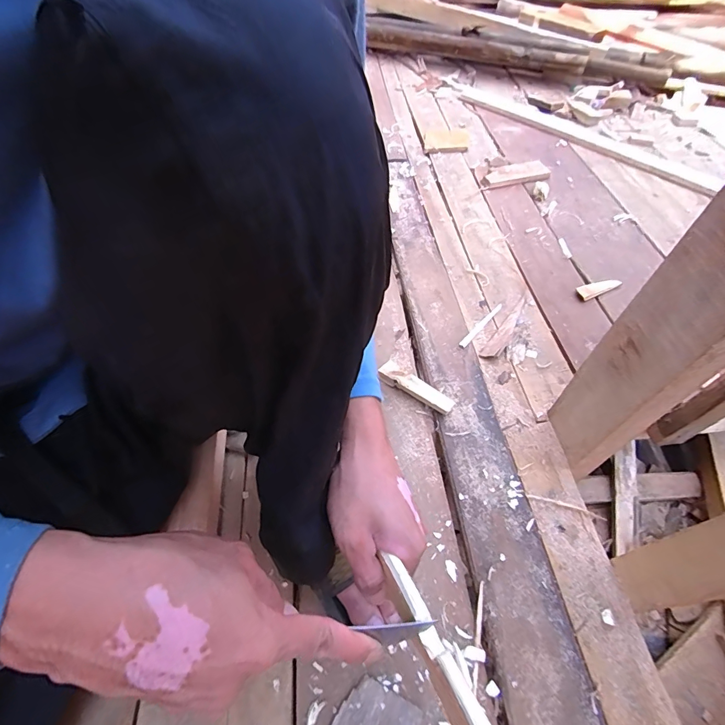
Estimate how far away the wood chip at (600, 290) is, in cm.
74.3
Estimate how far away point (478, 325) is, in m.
0.684
